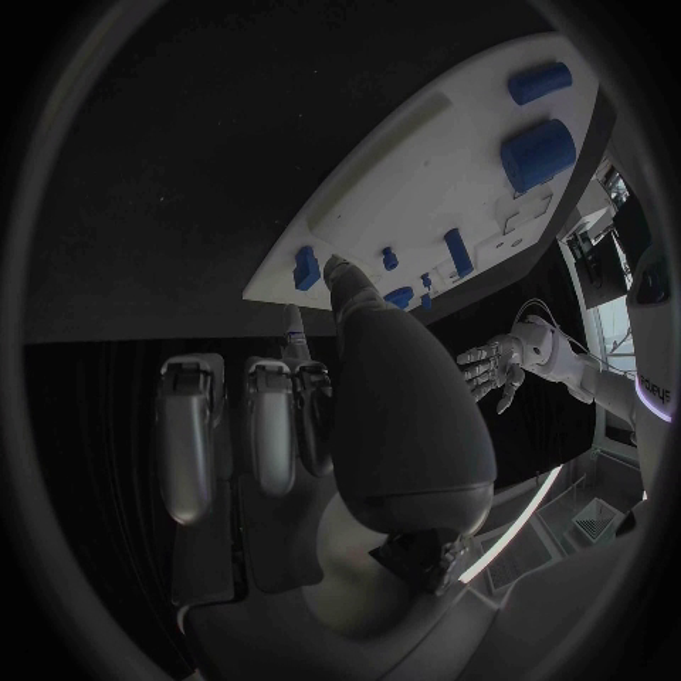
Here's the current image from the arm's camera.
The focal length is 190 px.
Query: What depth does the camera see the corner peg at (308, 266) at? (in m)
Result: 0.149 m
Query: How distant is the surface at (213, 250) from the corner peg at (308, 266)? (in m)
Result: 0.082 m
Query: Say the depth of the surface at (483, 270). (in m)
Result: 0.320 m
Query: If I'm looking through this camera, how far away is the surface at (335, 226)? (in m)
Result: 0.127 m
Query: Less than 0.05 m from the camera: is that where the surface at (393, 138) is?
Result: No
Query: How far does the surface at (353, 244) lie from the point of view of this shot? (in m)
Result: 0.150 m
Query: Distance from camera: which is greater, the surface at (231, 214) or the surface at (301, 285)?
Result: The surface at (301, 285)
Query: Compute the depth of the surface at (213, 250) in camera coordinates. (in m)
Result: 0.133 m
